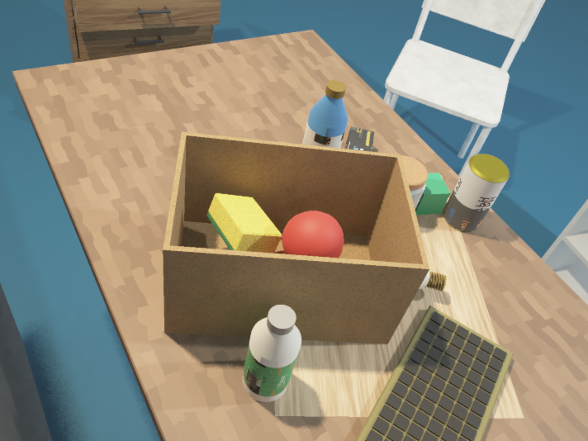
[INFO] the sponge at <243, 224> z distance from camera: 711mm
[INFO] depth reading for the can at <476, 192>: 865mm
[INFO] depth reading for the keyboard at <433, 402>: 691mm
